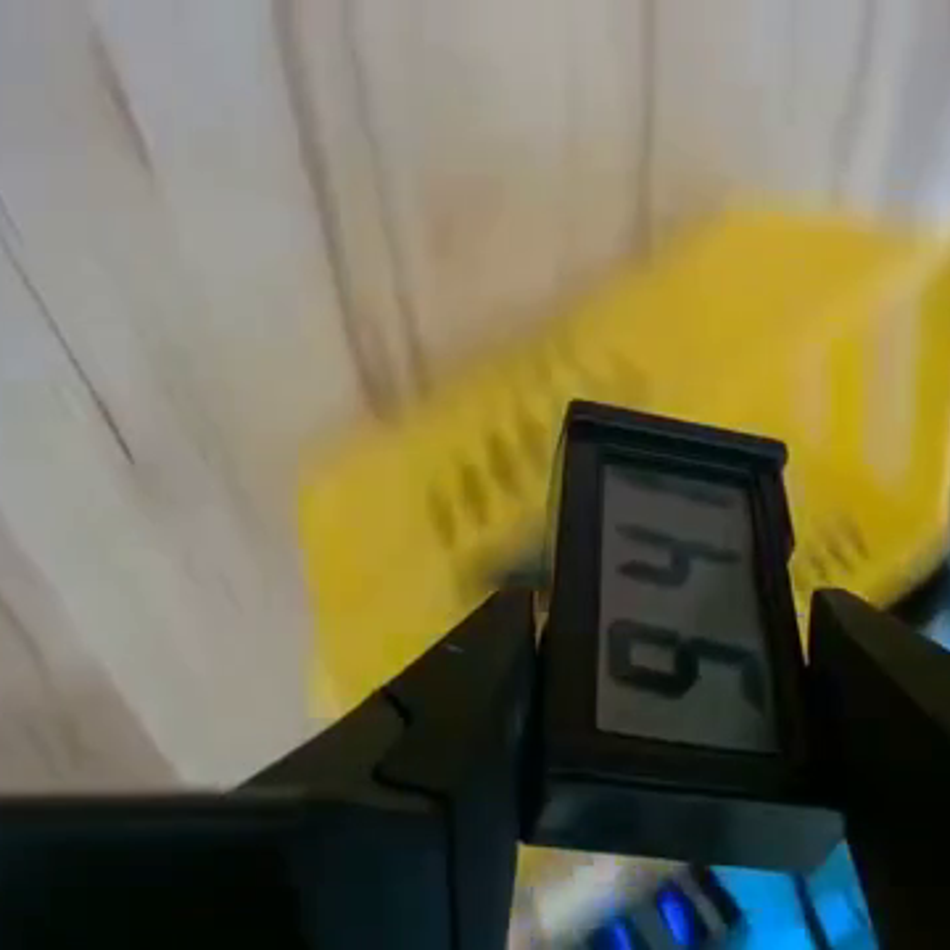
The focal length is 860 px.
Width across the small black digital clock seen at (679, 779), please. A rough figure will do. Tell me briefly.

3 centimetres

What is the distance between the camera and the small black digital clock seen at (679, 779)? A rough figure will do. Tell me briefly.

Around 9 centimetres.

